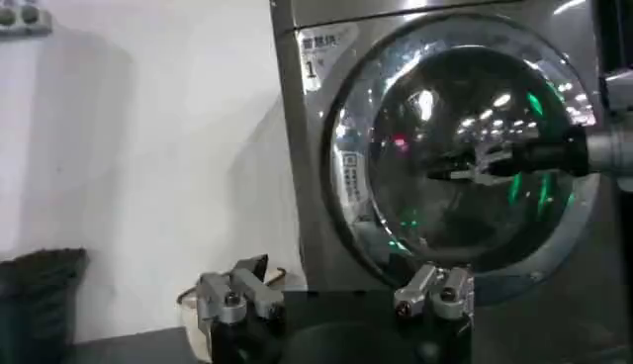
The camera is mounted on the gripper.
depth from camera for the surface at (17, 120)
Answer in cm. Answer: 122.2 cm
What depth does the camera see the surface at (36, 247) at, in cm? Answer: 121.5 cm
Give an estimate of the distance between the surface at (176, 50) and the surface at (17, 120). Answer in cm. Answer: 65.6 cm
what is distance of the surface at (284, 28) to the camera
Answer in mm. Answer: 644 mm
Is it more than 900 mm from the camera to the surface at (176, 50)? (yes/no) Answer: Yes
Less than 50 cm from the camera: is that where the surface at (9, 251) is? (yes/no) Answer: No
